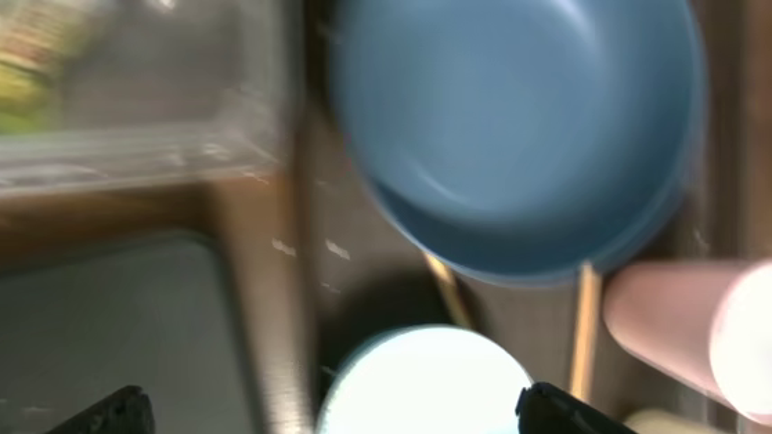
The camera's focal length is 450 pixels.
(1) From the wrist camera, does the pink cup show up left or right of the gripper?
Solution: Right.
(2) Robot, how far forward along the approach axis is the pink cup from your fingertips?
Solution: Approx. 12.2 cm.
